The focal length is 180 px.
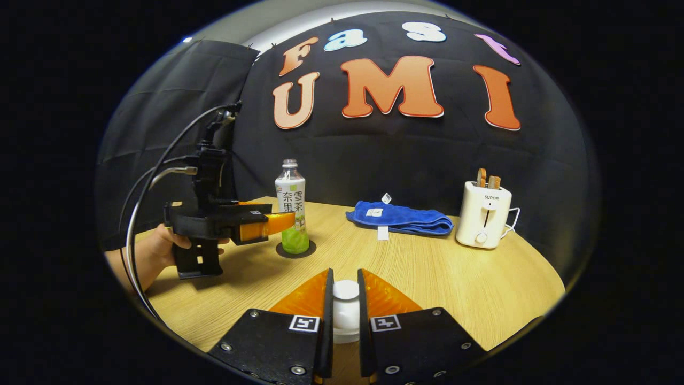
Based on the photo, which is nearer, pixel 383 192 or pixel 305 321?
pixel 305 321

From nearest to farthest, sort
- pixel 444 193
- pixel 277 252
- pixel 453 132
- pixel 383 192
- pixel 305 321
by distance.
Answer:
pixel 305 321 → pixel 277 252 → pixel 453 132 → pixel 444 193 → pixel 383 192

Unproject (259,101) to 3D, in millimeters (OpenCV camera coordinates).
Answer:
(-494, -635, 772)

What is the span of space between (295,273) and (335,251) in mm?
109

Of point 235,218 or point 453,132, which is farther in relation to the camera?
point 453,132

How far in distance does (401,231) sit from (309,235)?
0.802 feet

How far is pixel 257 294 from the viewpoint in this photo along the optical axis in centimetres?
19.9

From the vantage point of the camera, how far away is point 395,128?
52.2 centimetres

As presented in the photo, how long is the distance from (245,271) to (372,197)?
508 millimetres

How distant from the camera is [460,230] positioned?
1.119ft

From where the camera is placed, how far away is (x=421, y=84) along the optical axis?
16.49 inches

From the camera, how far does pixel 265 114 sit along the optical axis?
76.2cm

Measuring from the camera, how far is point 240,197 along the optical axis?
0.977m

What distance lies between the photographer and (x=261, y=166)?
845 millimetres

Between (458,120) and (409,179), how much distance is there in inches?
11.83

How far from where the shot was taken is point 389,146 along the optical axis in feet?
1.810

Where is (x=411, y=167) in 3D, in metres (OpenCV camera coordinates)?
(0.232, -0.113, 0.542)

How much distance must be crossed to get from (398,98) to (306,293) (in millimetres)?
633

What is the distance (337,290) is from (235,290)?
8.25 inches

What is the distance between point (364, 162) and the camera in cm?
60.8

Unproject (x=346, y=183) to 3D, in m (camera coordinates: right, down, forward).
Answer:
(0.010, -0.059, 0.664)

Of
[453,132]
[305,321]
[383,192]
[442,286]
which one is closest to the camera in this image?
[305,321]

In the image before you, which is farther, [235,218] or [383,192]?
[383,192]
